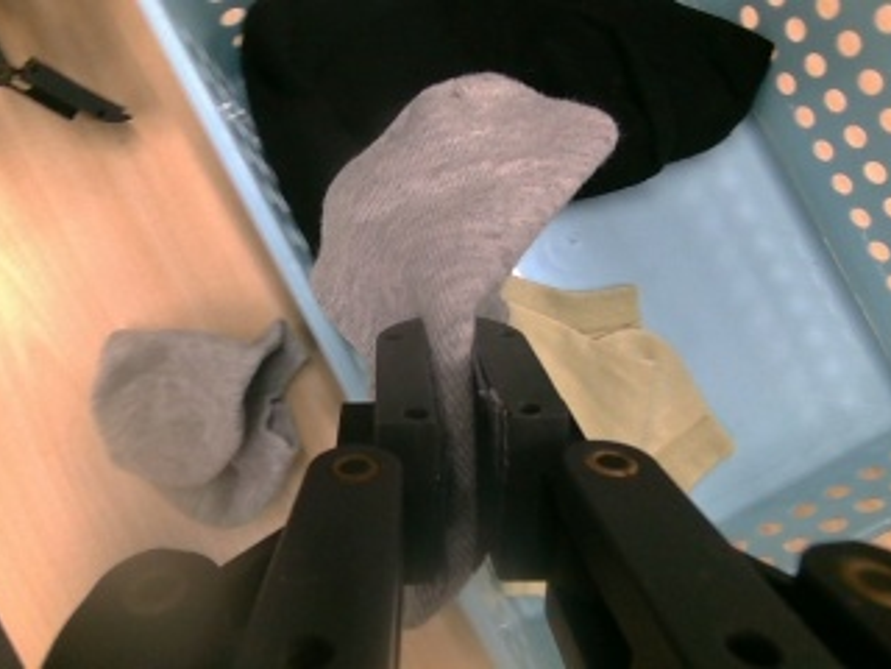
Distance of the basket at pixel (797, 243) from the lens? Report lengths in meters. About 0.258 meters from the camera.
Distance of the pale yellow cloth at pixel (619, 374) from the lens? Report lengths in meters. About 0.250 meters from the camera.
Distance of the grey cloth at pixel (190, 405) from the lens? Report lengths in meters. About 0.246 meters from the camera.
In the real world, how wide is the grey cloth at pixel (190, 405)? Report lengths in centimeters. About 7.8 centimeters across.
